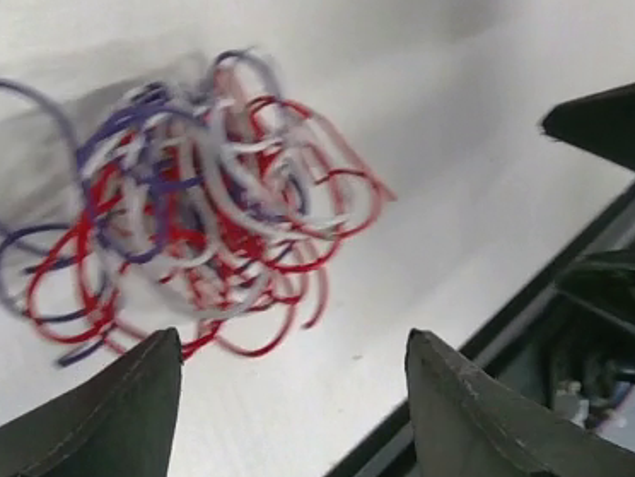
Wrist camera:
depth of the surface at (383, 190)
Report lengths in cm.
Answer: The camera is 27.3 cm from the surface at (383, 190).
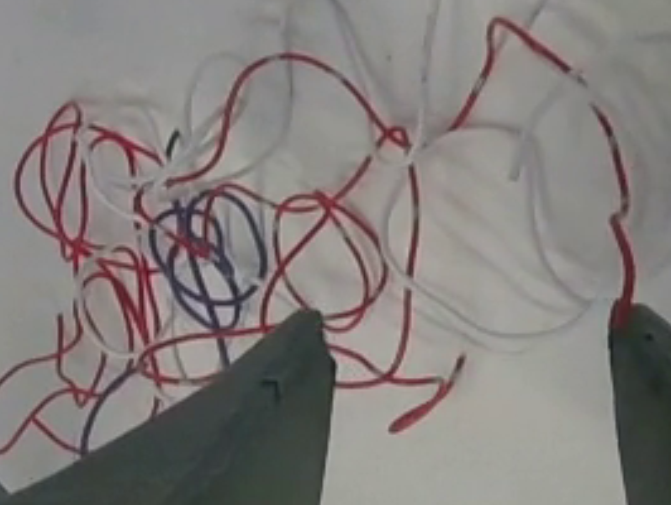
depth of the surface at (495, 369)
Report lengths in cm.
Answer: The camera is 22.0 cm from the surface at (495, 369).
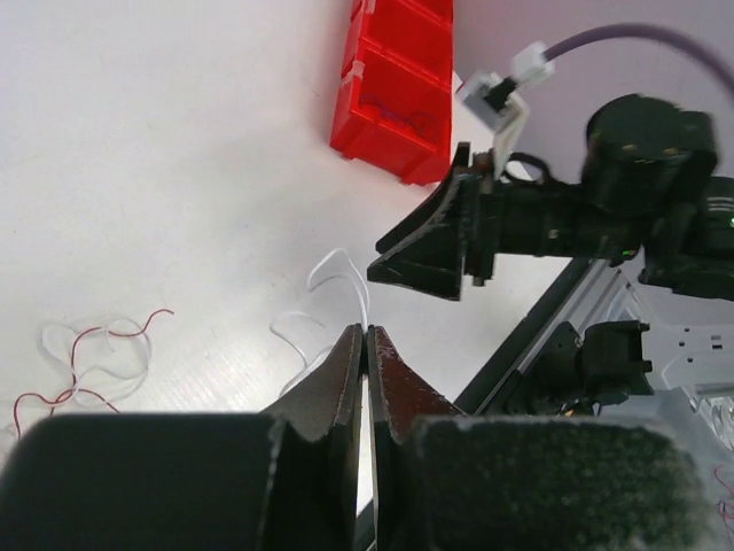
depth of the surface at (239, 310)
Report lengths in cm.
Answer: The camera is 44.2 cm from the surface at (239, 310).
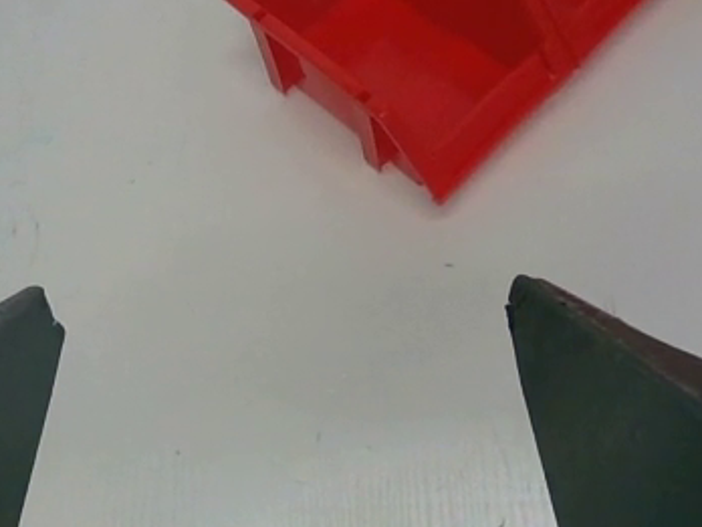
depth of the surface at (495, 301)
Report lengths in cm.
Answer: The camera is 45.0 cm from the surface at (495, 301).
